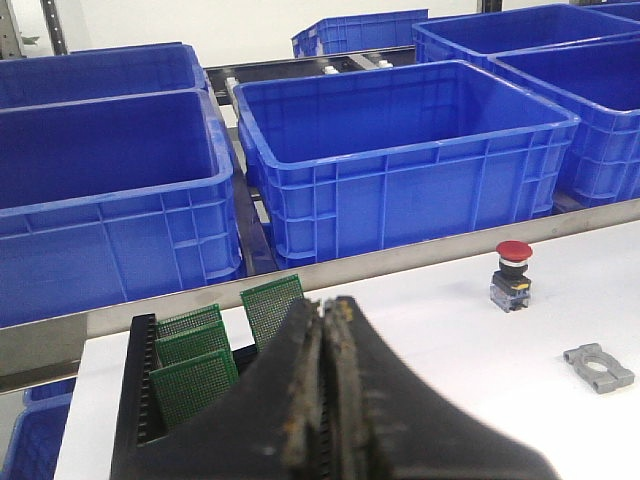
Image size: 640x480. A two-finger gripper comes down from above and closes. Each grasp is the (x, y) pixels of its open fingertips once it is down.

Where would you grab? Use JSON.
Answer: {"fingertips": [[485, 267], [540, 275]]}

